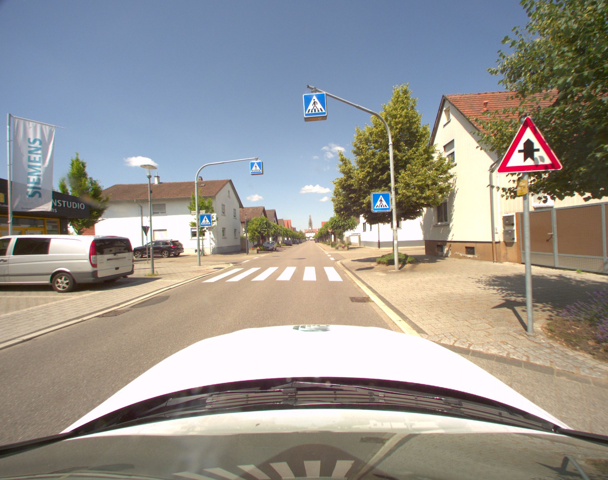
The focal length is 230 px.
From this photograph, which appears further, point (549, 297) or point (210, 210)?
point (210, 210)

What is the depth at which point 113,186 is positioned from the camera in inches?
1182

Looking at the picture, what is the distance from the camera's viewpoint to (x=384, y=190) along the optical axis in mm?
11042

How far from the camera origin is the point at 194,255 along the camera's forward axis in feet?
81.8

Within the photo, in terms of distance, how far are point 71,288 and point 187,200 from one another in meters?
20.5

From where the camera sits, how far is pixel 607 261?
580 centimetres

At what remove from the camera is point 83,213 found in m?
14.8

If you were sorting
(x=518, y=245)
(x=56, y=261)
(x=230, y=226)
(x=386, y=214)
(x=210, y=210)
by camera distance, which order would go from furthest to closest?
1. (x=230, y=226)
2. (x=210, y=210)
3. (x=386, y=214)
4. (x=518, y=245)
5. (x=56, y=261)

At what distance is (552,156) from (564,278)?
175 inches

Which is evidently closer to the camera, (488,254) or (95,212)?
(488,254)

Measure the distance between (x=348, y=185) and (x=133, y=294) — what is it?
9.74m

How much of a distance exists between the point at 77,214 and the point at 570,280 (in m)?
23.0

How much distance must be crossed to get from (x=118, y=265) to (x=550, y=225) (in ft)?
48.4

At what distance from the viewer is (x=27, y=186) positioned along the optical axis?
990 centimetres

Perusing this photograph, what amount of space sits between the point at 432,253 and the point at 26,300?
1737 centimetres

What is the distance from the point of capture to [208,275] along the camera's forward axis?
1083cm

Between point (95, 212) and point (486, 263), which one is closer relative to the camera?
point (486, 263)

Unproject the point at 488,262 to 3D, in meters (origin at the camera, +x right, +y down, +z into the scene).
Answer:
(7.38, 0.95, 9.29)

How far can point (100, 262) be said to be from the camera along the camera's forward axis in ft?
25.0

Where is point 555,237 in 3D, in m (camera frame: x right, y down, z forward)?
(7.64, -0.04, 7.04)

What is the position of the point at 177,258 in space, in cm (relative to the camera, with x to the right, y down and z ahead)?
(-1257, 190, 2196)

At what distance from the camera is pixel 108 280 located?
839 centimetres

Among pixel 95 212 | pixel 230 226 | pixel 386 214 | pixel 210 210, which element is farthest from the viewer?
pixel 230 226
